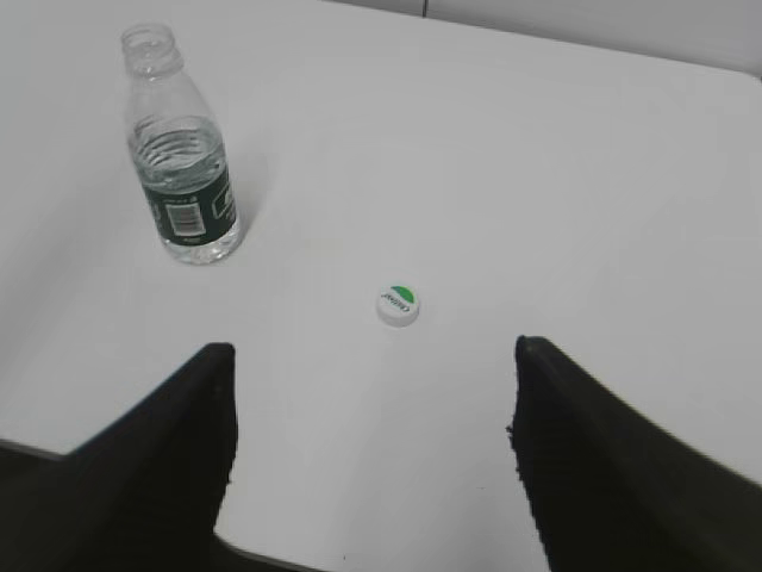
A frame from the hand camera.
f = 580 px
Input: What is the longest dimension of the bottle at (173, 134) (cm)?
Output: 16.6
Input: Wider than 1 cm? I mean the white cap at (398, 304). (Y/N)
Output: Y
Input: hey which is further back, the bottle at (173, 134) or the white cap at (398, 304)
Output: white cap
